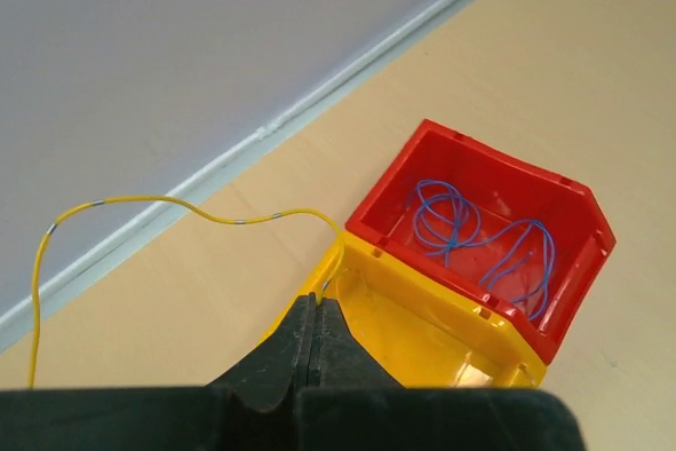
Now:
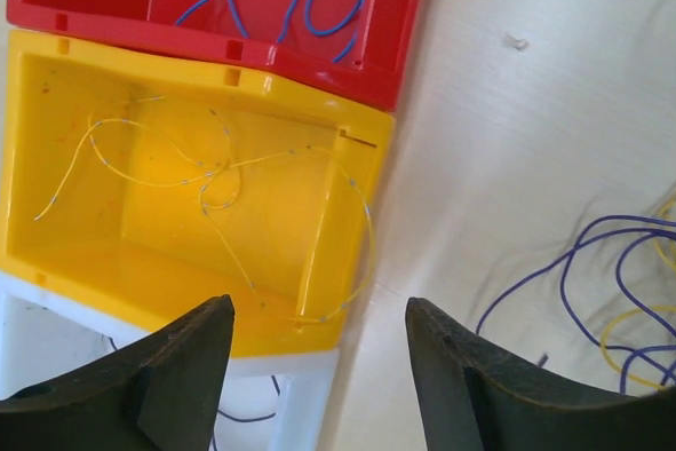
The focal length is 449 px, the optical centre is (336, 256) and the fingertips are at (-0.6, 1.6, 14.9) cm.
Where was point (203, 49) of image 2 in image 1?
[473, 293]
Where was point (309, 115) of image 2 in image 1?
[512, 349]
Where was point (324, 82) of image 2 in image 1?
[528, 336]
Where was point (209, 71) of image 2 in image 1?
[472, 305]
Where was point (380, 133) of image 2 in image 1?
[539, 375]
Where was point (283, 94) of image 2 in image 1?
[508, 333]
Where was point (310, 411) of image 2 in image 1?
out of view
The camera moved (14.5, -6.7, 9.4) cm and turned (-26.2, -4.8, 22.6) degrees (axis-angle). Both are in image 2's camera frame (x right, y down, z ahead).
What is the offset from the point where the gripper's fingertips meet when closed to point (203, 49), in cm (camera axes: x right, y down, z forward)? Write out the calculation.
In image 1: (473, 293)
Lens distortion: small
Corrected for the turn = (473, 293) rotated by (26.2, 4.8, -22.6) degrees = (492, 8)
Shift in x = 492 − 203 = 289 px
Pixels from centre = 492 − 336 = 156 px
Depth = (focal length × move right − pixels from centre × move ahead) ÷ shift = (449 × 14.5 − 156 × 9.4) ÷ 289 = (6510.5 − 1466.4) ÷ 289 = 5044.1 ÷ 289 = 17.5 cm
Right of the camera = (x − centre x) × depth ÷ focal length = (203 − 336) × 17.5 ÷ 449 = -5.2 cm
Down from the camera = (y − centre y) × depth ÷ focal length = (49 − 256) × 17.5 ÷ 449 = -8.1 cm
Offset = (right, down, depth) − fingertips = (-5.2, -8.1, 17.5) − (-0.6, 1.6, 14.9) = (-4.6, -9.7, 2.6) cm
Would the fingertips close on that exact spot? no
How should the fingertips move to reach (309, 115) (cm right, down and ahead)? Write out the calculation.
In image 1: (512, 349)
Lens distortion: small
Corrected for the turn = (512, 349) rotated by (26.2, 4.8, -22.6) degrees = (548, 54)
Shift in x = 548 − 309 = 239 px
Pixels from centre = 548 − 336 = 212 px
Depth = (focal length × move right − pixels from centre × move ahead) ÷ shift = (449 × 14.5 − 212 × 9.4) ÷ 239 = (6510.5 − 1992.8) ÷ 239 = 4517.7 ÷ 239 = 18.9 cm
Right of the camera = (x − centre x) × depth ÷ focal length = (309 − 336) × 18.9 ÷ 449 = -1.1 cm
Down from the camera = (y − centre y) × depth ÷ focal length = (115 − 256) × 18.9 ÷ 449 = -5.9 cm
Offset = (right, down, depth) − fingertips = (-1.1, -5.9, 18.9) − (-0.6, 1.6, 14.9) = (-0.5, -7.5, 4.0) cm
Would the fingertips close on that exact spot? no
